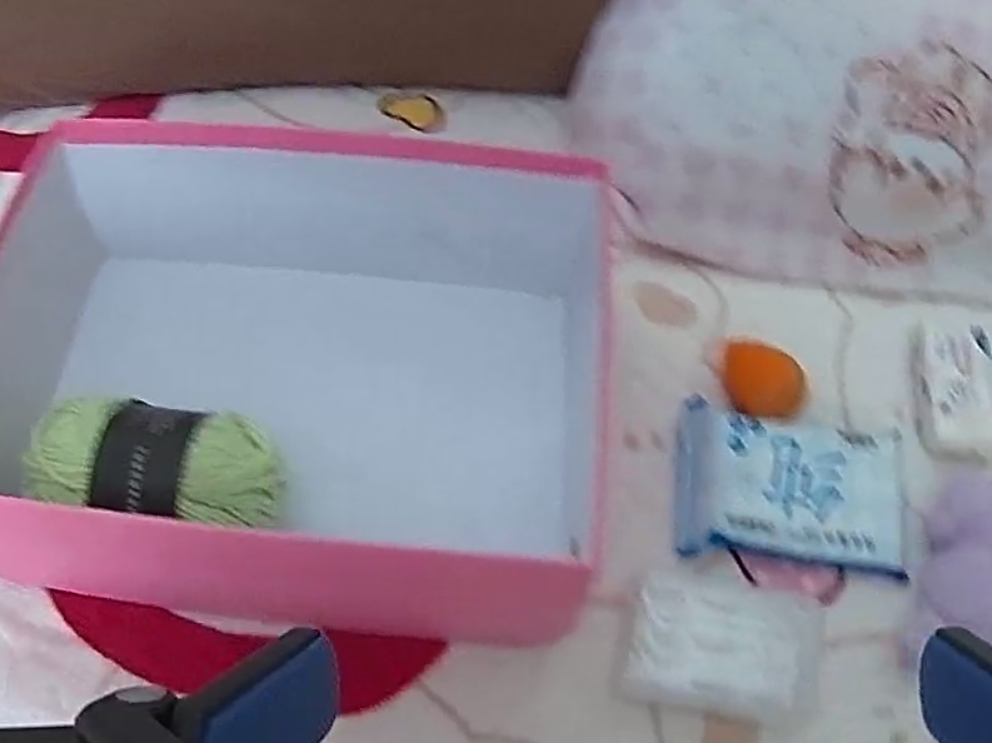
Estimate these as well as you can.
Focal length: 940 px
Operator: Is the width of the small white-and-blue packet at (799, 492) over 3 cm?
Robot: Yes
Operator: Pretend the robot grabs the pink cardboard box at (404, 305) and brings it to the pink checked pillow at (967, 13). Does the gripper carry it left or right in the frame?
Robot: Right
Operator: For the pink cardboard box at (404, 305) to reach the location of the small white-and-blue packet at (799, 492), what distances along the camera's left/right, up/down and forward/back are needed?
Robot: 21 cm to the right, then 10 cm down, then 3 cm back
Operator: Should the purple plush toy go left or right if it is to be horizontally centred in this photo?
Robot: Left
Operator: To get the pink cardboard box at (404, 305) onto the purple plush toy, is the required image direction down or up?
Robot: Down
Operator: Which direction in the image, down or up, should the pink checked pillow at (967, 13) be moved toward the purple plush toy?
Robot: Down
